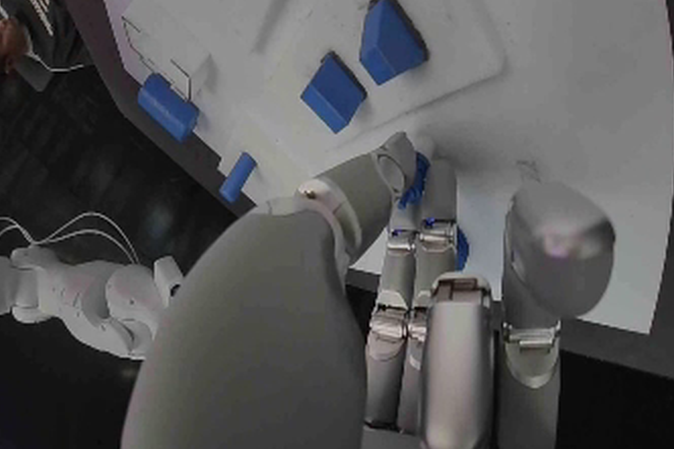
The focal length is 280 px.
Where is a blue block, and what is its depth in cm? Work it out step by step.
Pixel: (390, 41)
Edges: (367, 14), (405, 71)
Size in pixels = sqrt((405 - 367)^2 + (71 - 14)^2) = 69 px
Actual size ≈ 1.9 cm
Distance from the camera = focal length * actual size / size in pixels = 280 * 1.9 / 69 = 7.7 cm
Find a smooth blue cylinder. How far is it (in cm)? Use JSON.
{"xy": [157, 94], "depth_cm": 21.1}
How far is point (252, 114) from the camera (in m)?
0.192
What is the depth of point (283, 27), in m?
0.117
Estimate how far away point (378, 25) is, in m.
0.070
